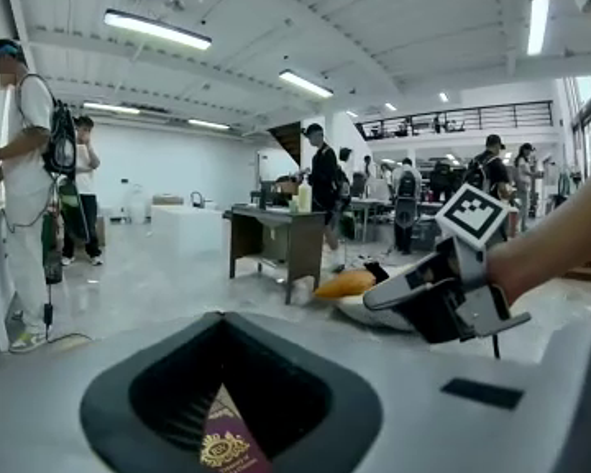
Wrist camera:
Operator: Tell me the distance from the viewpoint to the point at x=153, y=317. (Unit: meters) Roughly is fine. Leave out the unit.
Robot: 1.6
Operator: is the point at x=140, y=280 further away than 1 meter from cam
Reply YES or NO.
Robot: YES
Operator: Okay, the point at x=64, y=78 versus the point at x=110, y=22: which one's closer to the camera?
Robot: point at x=110, y=22
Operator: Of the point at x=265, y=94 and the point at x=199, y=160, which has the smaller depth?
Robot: point at x=265, y=94
